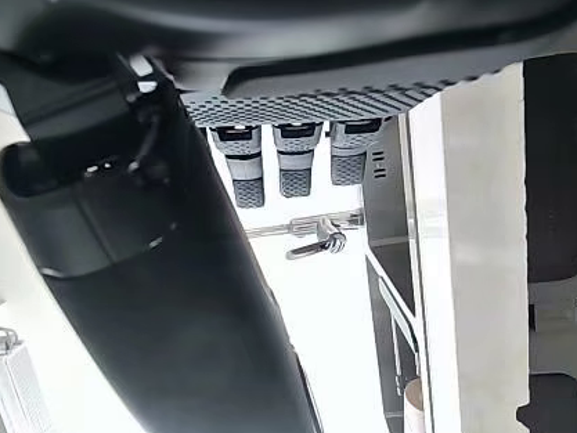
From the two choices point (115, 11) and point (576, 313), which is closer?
point (115, 11)

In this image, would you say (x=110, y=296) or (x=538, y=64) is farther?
(x=538, y=64)

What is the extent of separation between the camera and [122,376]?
63 millimetres

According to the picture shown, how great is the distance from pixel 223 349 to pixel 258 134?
0.108 meters

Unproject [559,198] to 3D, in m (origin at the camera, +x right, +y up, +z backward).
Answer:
(0.247, 0.016, -0.418)

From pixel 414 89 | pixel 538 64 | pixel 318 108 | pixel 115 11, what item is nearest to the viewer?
pixel 115 11

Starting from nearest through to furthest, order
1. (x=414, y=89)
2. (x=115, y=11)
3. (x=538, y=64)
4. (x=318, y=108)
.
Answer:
1. (x=115, y=11)
2. (x=414, y=89)
3. (x=318, y=108)
4. (x=538, y=64)

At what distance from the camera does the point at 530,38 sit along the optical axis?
55mm

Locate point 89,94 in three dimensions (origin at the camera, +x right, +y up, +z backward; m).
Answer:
(-0.025, 0.015, -0.049)

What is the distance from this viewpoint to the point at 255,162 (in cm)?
16.2

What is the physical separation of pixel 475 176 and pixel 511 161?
0.081ft

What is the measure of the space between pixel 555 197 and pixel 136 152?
450mm

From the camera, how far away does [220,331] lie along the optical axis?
0.204ft

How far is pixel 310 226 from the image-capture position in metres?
0.752

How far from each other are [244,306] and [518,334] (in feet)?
1.131

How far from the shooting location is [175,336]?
60mm

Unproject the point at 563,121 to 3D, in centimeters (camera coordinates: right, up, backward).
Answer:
(24.1, 8.4, -40.2)

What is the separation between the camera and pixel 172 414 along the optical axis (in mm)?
66

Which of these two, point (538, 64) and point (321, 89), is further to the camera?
point (538, 64)

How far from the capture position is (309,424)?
77 mm

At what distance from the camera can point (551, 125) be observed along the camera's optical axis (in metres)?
0.404

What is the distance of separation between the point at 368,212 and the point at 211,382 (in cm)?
68.2
